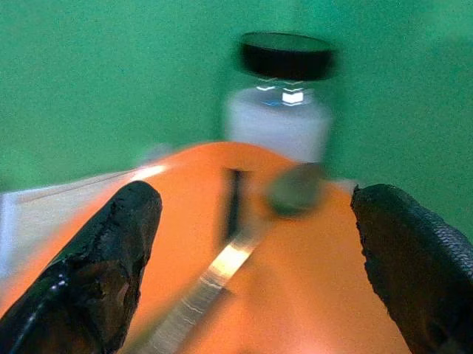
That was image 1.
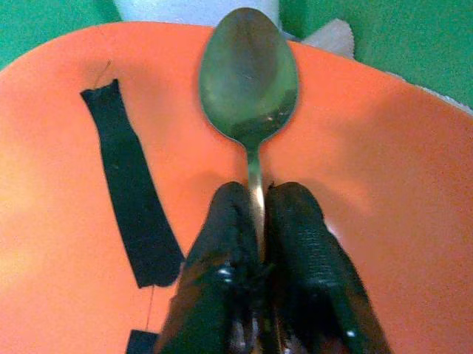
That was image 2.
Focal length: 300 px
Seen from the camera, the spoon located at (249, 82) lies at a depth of 113 millimeters.
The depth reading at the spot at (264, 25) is 115 millimeters.
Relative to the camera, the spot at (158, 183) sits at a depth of 115 millimeters.
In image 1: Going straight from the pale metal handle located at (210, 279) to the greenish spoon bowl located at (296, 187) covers 92 millimeters.
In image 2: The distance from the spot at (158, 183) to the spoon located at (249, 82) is 52 millimeters.
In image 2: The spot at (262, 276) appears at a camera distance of 70 millimeters.
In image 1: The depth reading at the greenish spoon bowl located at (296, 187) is 220 millimeters.
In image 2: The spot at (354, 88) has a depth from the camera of 107 millimeters.
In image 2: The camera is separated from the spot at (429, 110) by 101 millimeters.
